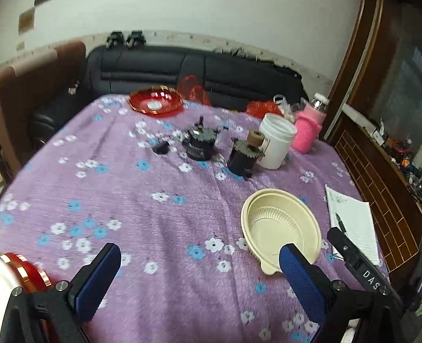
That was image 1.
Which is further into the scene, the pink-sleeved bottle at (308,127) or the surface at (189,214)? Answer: The pink-sleeved bottle at (308,127)
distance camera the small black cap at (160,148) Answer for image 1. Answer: 15.1 inches
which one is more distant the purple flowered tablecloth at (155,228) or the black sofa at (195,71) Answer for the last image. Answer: The black sofa
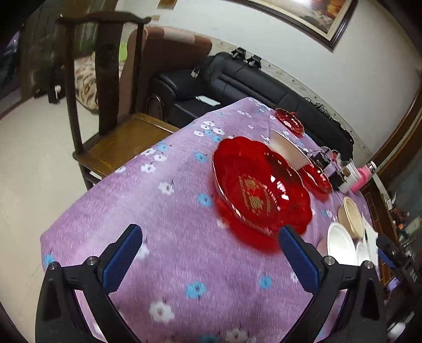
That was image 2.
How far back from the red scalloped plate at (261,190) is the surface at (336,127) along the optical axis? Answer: 38.1 inches
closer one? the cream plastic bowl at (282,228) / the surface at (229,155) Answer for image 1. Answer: The cream plastic bowl at (282,228)
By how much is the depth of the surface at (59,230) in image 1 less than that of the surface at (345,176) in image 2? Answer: 9.8 inches
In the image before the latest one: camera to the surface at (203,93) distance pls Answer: 32.4 inches
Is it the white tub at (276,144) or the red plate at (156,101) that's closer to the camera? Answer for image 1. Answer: The white tub
